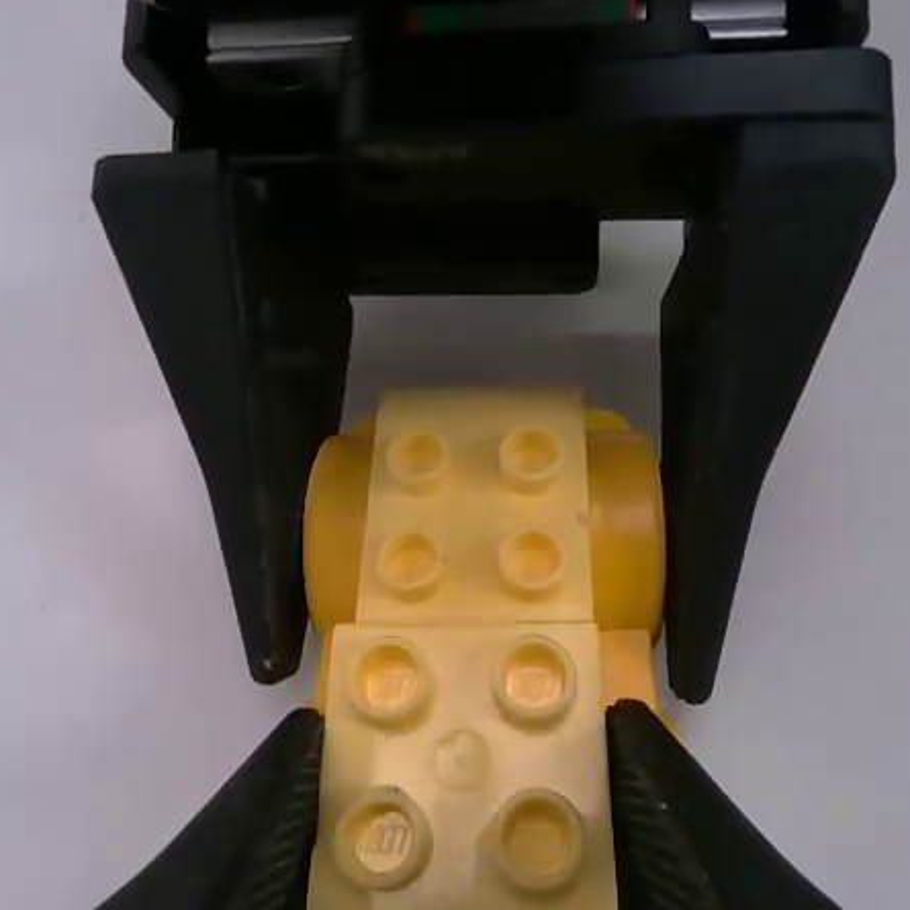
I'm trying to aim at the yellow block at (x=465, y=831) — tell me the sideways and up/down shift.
Jog 0.001 meters to the left and 0.005 meters down.

